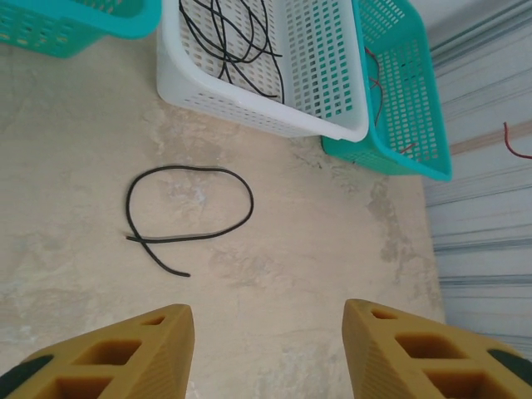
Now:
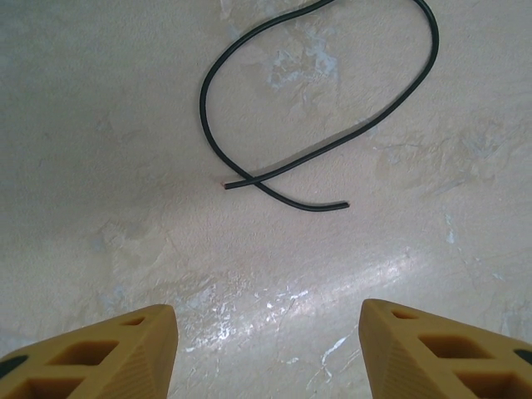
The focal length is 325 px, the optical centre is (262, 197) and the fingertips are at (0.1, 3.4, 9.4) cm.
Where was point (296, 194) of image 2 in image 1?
[163, 258]
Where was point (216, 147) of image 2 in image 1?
[128, 214]
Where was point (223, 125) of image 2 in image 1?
[136, 205]
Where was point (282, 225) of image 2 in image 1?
[148, 275]
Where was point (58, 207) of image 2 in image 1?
[5, 209]
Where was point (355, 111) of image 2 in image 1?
[206, 226]
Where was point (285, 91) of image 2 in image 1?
[175, 202]
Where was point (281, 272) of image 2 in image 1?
[136, 305]
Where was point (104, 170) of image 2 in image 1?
[51, 199]
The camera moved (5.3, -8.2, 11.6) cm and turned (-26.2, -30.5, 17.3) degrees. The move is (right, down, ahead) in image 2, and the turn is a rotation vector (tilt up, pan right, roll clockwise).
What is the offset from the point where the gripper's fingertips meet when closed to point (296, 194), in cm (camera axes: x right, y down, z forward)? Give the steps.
Match in image 1: (163, 258)
Lens distortion: small
Corrected for the turn = (163, 258) rotated by (26.2, 30.5, -17.3) degrees = (340, 105)
Parallax in y = 105 − 194 = -89 px
Pixels from centre = 105 − 197 = -92 px
Depth = (focal length × move down − pixels from centre × move ahead) ÷ parallax = (325 × (-8.2) − (-92) × 11.6) ÷ (-89) = (-2665 − (-1067.2)) ÷ (-89) = -1597.8 ÷ (-89) = 18.0 cm
Right of the camera = (x − centre x) × depth ÷ focal length = (296 − 262) × 18.0 ÷ 325 = 1.9 cm
Down from the camera = (y − centre y) × depth ÷ focal length = (194 − 197) × 18.0 ÷ 325 = -0.2 cm
From the fingertips = (right, down, depth) − fingertips = (1.9, -0.2, 18.0) − (0.1, 3.4, 9.4) = (1.8, -3.6, 8.6) cm
Would closing now pinch that exact spot? no
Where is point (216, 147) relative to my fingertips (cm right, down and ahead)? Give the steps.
Match in image 1: (128, 214)
Lens distortion: small
Corrected for the turn = (128, 214) rotated by (26.2, 30.5, -17.3) degrees = (294, 74)
Parallax in x = 294 − 216 = 78 px
Pixels from centre = 294 − 262 = 32 px
Depth = (focal length × move right − pixels from centre × move ahead) ÷ parallax = (325 × 5.3 − 32 × 11.6) ÷ 78 = (1722.5 − 371.2) ÷ 78 = 1351.3 ÷ 78 = 17.3 cm
Right of the camera = (x − centre x) × depth ÷ focal length = (216 − 262) × 17.3 ÷ 325 = -2.4 cm
Down from the camera = (y − centre y) × depth ÷ focal length = (147 − 197) × 17.3 ÷ 325 = -2.7 cm
From the fingertips = (right, down, depth) − fingertips = (-2.4, -2.7, 17.3) − (0.1, 3.4, 9.4) = (-2.5, -6.1, 7.9) cm
Would closing now pinch that exact spot? no
